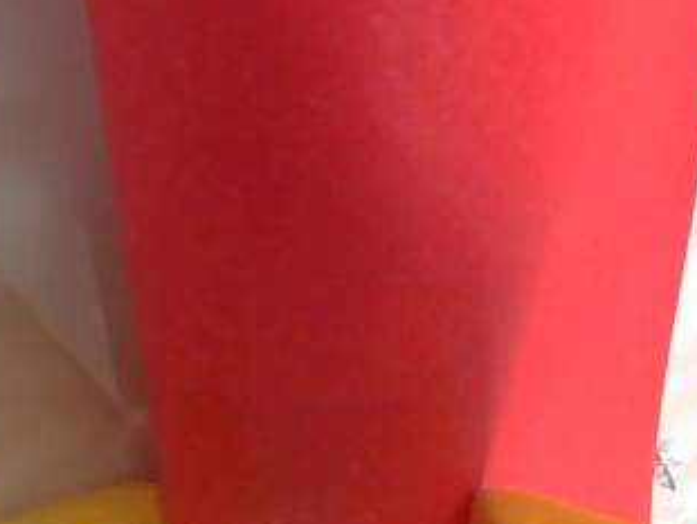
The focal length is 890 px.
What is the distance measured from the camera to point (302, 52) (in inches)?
2.79

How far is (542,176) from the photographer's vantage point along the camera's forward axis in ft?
0.328

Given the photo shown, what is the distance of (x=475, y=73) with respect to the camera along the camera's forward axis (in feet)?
0.276

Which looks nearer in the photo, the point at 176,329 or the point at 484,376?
the point at 176,329

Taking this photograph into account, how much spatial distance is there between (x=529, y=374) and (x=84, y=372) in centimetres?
5.8

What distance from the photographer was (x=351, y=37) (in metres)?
0.073

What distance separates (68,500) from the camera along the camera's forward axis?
8.6 centimetres

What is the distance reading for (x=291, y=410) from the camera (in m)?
0.086

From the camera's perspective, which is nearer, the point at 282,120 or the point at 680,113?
the point at 282,120

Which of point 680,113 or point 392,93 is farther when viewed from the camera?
point 680,113

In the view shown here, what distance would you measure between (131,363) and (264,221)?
0.073ft

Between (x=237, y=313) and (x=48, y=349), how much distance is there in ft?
0.059

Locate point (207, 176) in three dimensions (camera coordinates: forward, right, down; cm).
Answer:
(7.4, -1.2, -0.7)

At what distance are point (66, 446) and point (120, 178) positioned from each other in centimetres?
2.9

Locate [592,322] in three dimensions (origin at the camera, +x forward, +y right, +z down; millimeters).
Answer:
(124, 34, 8)

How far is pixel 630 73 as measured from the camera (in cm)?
10.5

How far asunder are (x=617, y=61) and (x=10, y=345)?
73 mm

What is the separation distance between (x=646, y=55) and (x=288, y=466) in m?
0.064

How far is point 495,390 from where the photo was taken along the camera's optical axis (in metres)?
0.108

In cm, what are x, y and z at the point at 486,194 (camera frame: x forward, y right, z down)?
(9.2, 1.4, -0.7)

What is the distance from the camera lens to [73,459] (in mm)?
88
